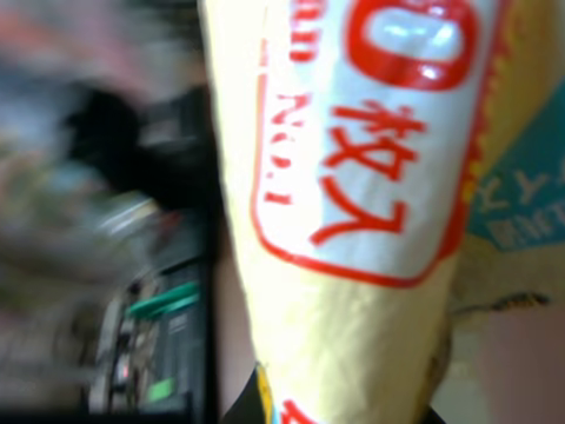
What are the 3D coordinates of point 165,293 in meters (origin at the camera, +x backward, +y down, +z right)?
(-0.403, 0.084, -0.119)

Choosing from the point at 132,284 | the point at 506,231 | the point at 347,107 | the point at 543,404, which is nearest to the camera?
the point at 347,107

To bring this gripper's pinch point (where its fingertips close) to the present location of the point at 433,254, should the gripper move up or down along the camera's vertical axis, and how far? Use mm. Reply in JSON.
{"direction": "up", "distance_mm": 28}

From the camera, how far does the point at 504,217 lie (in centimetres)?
7.9

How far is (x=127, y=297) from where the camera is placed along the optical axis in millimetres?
435

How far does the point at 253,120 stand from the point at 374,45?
2.2 cm

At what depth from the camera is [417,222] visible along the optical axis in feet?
0.18

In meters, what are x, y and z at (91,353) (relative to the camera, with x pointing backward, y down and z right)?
(-0.431, 0.154, -0.206)

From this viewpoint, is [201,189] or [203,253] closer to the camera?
[203,253]

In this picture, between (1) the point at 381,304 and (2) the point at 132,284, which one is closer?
(1) the point at 381,304

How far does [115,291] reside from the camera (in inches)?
17.65

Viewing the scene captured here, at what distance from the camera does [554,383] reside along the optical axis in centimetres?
21.7

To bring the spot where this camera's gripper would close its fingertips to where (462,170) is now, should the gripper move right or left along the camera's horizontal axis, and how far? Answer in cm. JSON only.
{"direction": "right", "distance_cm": 1.9}

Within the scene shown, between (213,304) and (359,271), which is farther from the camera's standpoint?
(213,304)

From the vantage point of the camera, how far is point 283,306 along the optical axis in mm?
61

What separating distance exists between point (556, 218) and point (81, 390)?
46.7 centimetres

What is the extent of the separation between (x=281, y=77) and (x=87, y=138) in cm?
35.6

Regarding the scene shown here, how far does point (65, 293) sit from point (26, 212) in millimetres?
110

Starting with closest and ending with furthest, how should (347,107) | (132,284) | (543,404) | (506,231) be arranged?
(347,107), (506,231), (543,404), (132,284)

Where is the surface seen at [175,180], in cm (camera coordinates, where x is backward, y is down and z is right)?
(-44.9, -3.6, -12.1)

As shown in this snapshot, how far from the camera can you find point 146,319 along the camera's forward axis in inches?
16.17

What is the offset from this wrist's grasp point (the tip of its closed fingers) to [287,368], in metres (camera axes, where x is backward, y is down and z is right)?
(0.037, -0.011, -0.007)

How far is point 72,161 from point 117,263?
14.1 centimetres

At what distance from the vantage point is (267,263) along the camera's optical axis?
0.204ft

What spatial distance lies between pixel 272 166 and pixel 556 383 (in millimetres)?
255

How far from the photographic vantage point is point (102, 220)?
41.6 cm

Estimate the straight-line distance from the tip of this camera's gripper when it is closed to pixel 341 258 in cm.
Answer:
4.6
